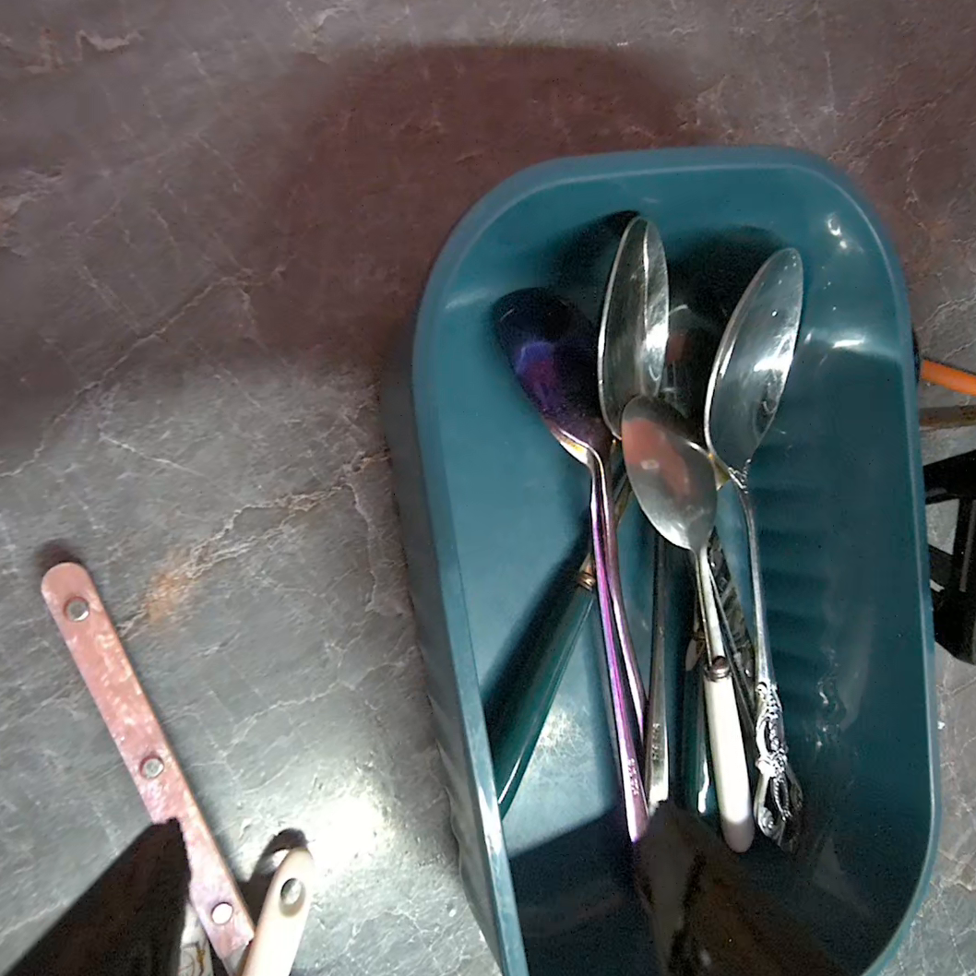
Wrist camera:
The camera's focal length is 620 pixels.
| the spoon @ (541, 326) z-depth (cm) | 20.7 |
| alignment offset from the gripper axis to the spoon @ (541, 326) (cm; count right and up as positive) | [4.0, 4.2] |
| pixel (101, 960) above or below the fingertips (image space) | below |
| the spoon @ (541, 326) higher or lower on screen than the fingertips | higher |
